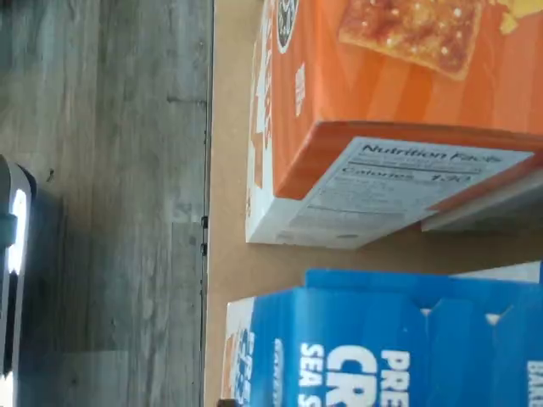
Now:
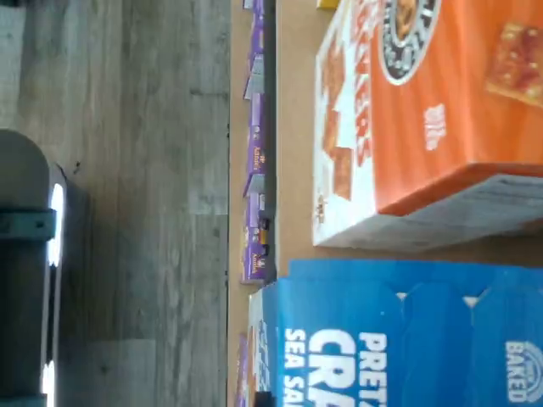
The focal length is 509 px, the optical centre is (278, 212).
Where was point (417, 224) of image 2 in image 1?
[324, 210]
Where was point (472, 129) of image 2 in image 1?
[321, 84]
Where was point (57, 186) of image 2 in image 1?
[19, 192]
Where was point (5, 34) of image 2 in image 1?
out of view
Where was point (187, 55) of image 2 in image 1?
[164, 62]
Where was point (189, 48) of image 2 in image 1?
[167, 55]
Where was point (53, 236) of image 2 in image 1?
[14, 243]
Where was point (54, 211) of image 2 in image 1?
[15, 217]
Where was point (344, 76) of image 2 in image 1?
[261, 57]
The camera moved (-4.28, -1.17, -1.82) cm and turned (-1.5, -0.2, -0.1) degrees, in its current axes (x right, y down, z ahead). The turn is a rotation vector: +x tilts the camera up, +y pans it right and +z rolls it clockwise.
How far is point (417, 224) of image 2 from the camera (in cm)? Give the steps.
Match in image 1: (324, 210)
Lens distortion: small
Without the rotation = (324, 210) rotated by (1.5, 0.2, 0.1) degrees = (326, 197)
Shift in x = 326 - 417 = -91 px
Pixels from centre = 326 - 278 = 48 px
Depth = (focal length × move right - pixels from centre × move ahead) / shift = (509 × (-4.28) - 48 × (-1.82)) / (-91) = (-2178.52 - (-87.36)) / (-91) = -2091.16 / (-91) = 23.0 cm
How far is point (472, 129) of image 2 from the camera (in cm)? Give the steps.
Match in image 1: (321, 84)
Lens distortion: small
Without the rotation = (321, 84) rotated by (1.5, 0.2, 0.1) degrees = (323, 70)
Shift in x = 323 - 472 = -149 px
Pixels from centre = 323 - 278 = 45 px
Depth = (focal length × move right - pixels from centre × move ahead) / shift = (509 × (-4.28) - 45 × (-1.82)) / (-149) = (-2178.52 - (-81.9)) / (-149) = -2096.62 / (-149) = 14.1 cm
